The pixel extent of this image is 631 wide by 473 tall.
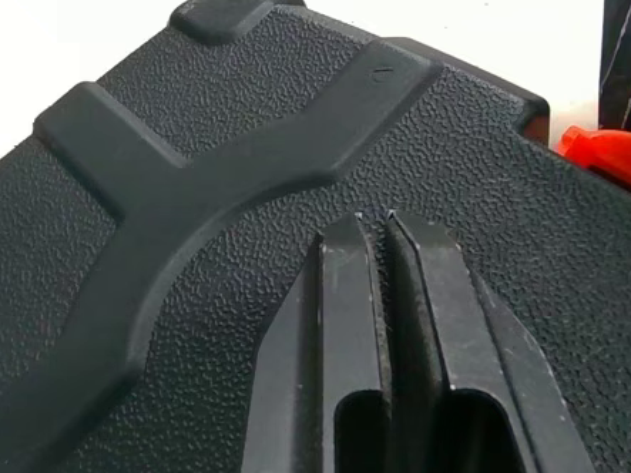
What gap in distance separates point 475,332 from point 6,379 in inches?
4.14

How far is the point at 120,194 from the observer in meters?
0.14

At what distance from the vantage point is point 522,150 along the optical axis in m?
0.12

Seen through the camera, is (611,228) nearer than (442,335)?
No

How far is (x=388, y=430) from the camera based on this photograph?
6.3 centimetres

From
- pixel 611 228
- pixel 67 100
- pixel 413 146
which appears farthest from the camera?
pixel 67 100

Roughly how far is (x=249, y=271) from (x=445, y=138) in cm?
5.3

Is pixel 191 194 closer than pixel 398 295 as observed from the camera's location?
No

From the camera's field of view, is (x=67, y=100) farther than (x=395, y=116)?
Yes

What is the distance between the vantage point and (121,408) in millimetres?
114

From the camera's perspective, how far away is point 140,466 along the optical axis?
0.11m

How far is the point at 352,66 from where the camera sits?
5.58 inches

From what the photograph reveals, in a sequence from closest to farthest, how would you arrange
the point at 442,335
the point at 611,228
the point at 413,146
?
the point at 442,335 < the point at 611,228 < the point at 413,146

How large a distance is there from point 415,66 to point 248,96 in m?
0.04

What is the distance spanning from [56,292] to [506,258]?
0.326 feet

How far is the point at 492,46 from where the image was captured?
0.587 feet

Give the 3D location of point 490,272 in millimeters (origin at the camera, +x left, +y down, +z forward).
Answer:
(-33, 7, 106)

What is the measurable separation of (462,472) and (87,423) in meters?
0.08

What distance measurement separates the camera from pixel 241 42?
0.518 feet

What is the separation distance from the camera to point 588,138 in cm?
11.4

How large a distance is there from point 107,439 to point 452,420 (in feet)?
0.25

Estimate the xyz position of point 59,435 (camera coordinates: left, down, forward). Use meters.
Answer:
(0.050, 0.039, 0.113)

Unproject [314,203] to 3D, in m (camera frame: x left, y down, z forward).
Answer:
(0.000, -0.008, 0.126)
